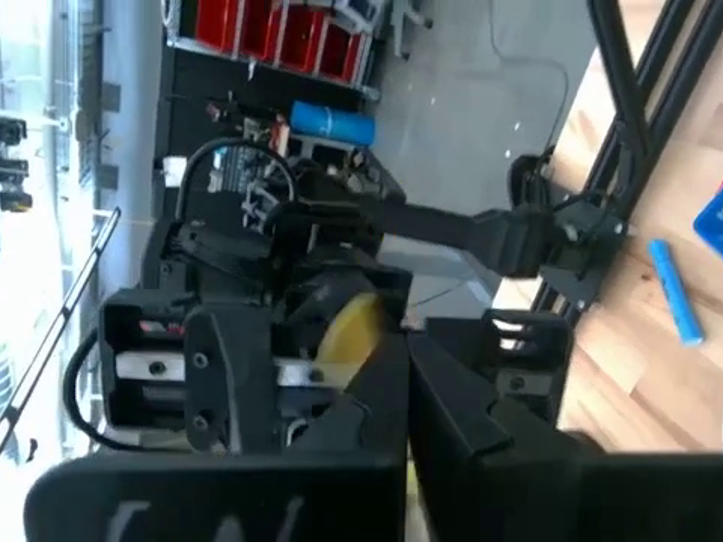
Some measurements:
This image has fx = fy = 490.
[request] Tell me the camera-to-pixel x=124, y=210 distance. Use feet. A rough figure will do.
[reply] Approximately 16 ft.
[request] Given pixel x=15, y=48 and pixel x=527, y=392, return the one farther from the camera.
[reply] Pixel x=15, y=48.
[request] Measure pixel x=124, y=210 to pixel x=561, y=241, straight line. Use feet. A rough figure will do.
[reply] Approximately 16 ft.
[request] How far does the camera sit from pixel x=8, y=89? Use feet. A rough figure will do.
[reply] Approximately 13 ft.
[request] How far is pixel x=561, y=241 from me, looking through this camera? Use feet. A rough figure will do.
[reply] Approximately 2 ft.
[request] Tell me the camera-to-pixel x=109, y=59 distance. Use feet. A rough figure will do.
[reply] Approximately 14 ft.
